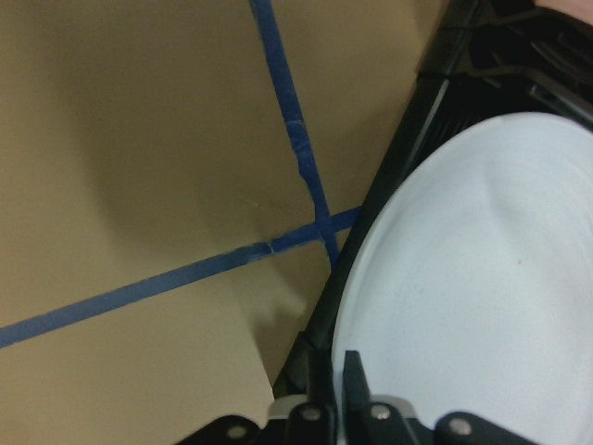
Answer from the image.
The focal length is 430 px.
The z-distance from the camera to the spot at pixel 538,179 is 191 millimetres.
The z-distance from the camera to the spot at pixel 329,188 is 248 millimetres.
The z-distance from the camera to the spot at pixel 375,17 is 230 millimetres.
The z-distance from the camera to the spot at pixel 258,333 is 260 millimetres.
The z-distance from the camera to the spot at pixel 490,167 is 182 millimetres.
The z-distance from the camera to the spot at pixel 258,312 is 257 millimetres.
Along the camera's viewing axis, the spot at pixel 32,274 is 228 millimetres out.
